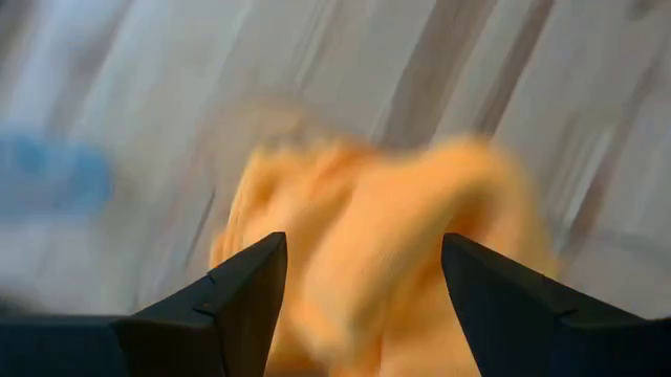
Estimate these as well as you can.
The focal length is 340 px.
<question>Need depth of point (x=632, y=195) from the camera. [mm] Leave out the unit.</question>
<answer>270</answer>
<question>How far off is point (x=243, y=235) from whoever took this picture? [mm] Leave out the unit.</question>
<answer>206</answer>
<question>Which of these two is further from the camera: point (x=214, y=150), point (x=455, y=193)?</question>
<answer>point (x=214, y=150)</answer>
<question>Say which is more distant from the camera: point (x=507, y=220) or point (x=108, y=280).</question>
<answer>point (x=108, y=280)</answer>
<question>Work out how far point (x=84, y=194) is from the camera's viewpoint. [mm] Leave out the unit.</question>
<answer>270</answer>
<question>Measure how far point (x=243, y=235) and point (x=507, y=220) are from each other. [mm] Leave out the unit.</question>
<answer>150</answer>
